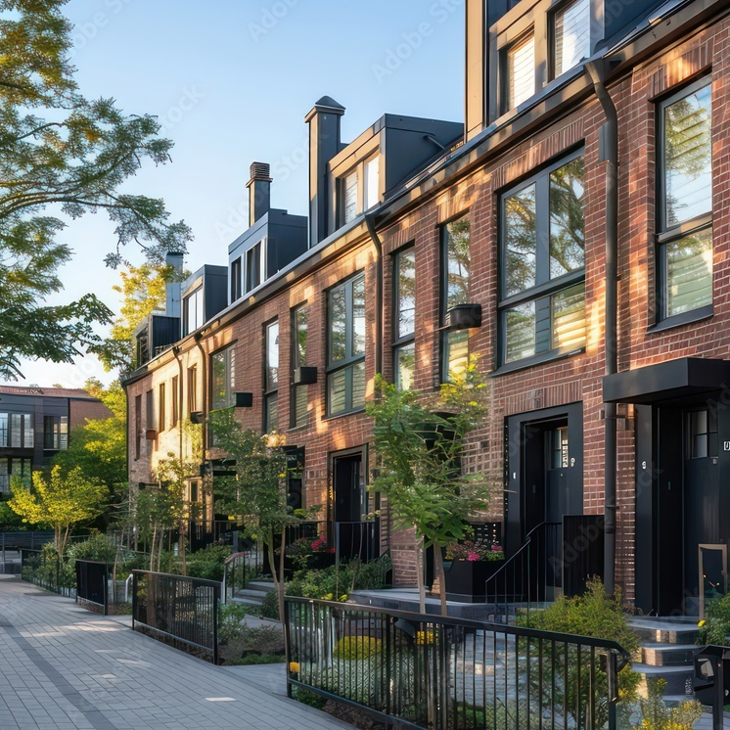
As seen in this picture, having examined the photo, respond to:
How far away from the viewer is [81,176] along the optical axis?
18594 millimetres

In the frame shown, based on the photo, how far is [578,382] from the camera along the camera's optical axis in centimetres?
1250

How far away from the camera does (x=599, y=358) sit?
1209 cm

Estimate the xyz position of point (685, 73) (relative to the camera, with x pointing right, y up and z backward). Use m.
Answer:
(3.29, 2.99, -10.91)

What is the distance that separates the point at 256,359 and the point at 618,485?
14174mm

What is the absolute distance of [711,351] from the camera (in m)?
10.3

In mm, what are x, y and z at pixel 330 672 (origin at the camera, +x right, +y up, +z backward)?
(-293, -2596, -9051)

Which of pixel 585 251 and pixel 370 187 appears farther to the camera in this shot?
pixel 370 187

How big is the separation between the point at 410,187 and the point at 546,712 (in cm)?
1158

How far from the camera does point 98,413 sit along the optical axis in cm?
7364

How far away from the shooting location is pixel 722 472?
34.8 ft

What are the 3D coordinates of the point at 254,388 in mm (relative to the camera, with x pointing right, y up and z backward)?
(-2542, -552, -24631)

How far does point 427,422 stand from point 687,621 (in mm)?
3200

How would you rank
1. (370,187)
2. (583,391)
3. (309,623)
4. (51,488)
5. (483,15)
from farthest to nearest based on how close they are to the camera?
(51,488)
(370,187)
(483,15)
(583,391)
(309,623)

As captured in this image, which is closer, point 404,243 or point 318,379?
point 404,243

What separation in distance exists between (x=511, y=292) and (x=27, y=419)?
61455mm

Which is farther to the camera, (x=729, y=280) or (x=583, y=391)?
(x=583, y=391)

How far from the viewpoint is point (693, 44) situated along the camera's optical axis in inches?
425

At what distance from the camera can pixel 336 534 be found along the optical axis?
56.1 feet

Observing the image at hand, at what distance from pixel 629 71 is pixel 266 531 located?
819cm

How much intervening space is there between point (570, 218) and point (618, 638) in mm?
6477

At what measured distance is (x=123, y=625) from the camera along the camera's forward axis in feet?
55.6

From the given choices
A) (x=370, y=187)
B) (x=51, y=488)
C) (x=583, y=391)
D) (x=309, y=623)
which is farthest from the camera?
(x=51, y=488)
